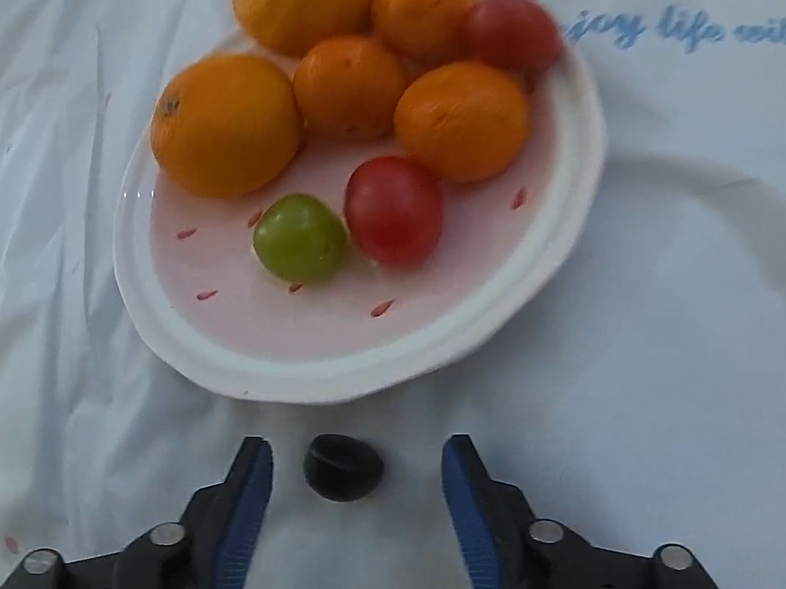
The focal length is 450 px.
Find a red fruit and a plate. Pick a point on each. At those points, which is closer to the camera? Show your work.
Red fruit: at (394, 204), depth ≈ 13.2 cm
Plate: at (255, 337), depth ≈ 15.9 cm
Comparison: 13.2 < 15.9
Closer: red fruit
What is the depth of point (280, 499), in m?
0.15
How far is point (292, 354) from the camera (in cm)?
14.8
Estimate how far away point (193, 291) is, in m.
0.17
